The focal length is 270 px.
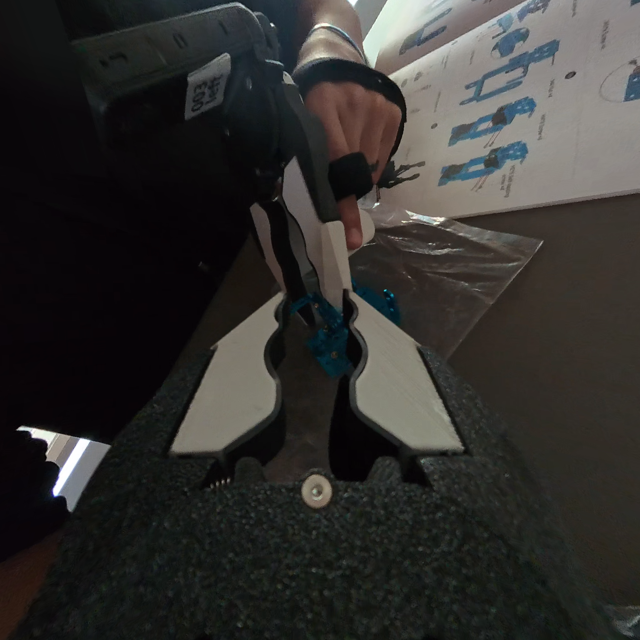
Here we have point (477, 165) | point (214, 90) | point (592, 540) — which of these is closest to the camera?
point (592, 540)

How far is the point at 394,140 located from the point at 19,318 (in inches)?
12.82

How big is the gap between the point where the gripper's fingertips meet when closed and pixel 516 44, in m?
0.256

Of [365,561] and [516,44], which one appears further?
[516,44]

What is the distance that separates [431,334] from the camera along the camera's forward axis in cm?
16.2

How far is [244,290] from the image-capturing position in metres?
0.307

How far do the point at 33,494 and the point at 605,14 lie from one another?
546 mm

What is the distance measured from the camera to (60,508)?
9.33 inches

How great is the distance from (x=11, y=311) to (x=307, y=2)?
409mm

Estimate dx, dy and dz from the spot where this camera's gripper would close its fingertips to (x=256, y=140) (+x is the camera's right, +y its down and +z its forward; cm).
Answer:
(-3.8, -9.4, 1.2)

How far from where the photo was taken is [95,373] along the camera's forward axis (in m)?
0.270

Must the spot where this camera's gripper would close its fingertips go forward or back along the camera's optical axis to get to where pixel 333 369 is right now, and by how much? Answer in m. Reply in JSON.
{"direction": "forward", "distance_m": 0.035}

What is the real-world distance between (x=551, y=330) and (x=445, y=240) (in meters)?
0.083

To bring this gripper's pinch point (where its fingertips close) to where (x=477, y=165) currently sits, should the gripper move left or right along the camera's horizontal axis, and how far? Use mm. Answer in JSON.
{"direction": "right", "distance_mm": 113}

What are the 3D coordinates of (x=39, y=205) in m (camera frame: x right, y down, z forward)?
(-0.216, -0.088, 0.207)

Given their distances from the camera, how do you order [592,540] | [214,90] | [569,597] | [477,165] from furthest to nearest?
1. [477,165]
2. [214,90]
3. [592,540]
4. [569,597]

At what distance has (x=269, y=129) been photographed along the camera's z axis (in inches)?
5.93

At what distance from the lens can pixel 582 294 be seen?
5.05 inches

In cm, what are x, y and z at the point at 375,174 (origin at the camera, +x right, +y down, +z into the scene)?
(4.3, -11.1, 20.6)

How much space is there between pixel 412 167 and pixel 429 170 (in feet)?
0.058

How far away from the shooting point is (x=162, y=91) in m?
0.131

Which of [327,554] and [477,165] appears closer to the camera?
[327,554]

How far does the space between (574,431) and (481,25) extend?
1.094 feet

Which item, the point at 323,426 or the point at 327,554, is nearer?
the point at 327,554

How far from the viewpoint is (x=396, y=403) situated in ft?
0.242

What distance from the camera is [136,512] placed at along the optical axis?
0.052 m

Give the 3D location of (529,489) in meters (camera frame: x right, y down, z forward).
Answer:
(0.043, 0.035, 0.055)
